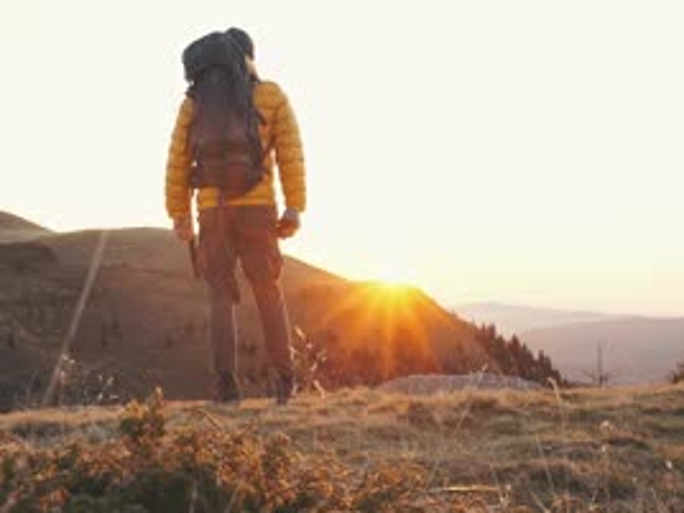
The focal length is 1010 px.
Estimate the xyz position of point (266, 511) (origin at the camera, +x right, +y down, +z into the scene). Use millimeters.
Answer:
(-217, 718, 2865)

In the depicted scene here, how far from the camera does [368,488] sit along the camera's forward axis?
3375 mm

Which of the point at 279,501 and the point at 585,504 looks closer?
the point at 279,501

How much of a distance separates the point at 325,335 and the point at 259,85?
40257 mm

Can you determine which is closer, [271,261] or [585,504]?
[585,504]

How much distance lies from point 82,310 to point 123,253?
11.8 meters

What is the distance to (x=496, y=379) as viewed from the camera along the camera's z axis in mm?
16881

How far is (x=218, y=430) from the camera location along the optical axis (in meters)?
3.60

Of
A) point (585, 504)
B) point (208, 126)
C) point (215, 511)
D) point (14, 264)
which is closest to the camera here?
point (215, 511)

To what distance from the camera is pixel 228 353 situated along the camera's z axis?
1029cm

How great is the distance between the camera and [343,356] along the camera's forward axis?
46.8 metres

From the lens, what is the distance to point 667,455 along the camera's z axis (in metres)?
7.32

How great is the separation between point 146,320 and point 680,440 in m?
42.9

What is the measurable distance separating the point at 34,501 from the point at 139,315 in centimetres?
4807

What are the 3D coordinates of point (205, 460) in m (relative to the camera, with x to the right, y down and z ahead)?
(-0.41, 0.61, 3.00)

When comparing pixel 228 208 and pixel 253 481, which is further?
pixel 228 208

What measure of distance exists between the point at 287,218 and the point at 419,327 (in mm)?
45525

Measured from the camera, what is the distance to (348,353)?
47869 millimetres

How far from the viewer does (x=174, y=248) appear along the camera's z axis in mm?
64284

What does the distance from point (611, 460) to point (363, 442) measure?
1665 mm

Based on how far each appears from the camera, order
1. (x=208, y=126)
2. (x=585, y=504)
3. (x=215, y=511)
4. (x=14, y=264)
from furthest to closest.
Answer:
1. (x=14, y=264)
2. (x=208, y=126)
3. (x=585, y=504)
4. (x=215, y=511)

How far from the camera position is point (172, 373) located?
146 ft

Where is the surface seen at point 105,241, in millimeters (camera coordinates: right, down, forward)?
(-15764, -1009, 66043)
